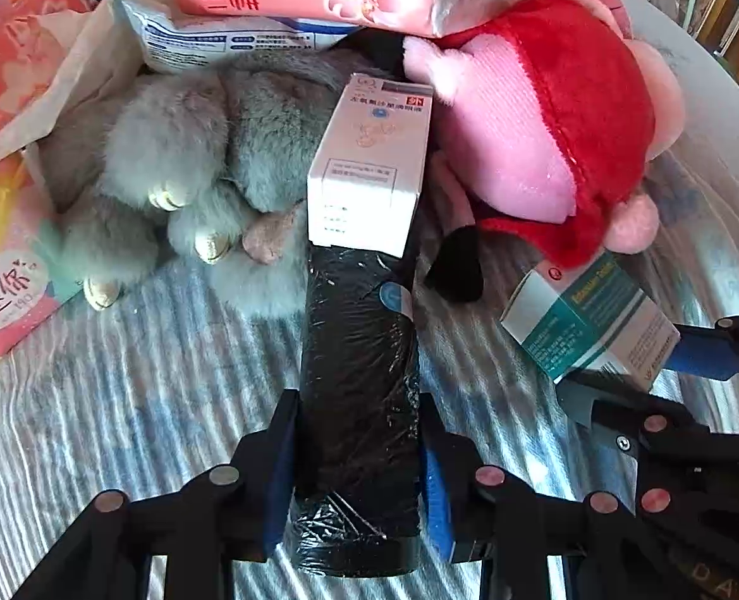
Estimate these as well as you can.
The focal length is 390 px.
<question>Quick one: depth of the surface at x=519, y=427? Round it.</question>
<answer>14 centimeters</answer>
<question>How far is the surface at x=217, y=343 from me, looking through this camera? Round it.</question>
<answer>16 centimeters</answer>
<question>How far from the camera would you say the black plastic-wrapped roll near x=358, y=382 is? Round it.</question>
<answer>11 centimeters</answer>
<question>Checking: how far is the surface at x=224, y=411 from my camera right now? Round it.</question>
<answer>15 centimeters</answer>
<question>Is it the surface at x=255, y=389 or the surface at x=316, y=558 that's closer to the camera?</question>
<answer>the surface at x=316, y=558</answer>
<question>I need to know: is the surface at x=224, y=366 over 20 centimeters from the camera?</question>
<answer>no</answer>
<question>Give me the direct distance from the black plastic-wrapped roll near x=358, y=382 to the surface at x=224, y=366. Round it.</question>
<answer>7 centimeters</answer>
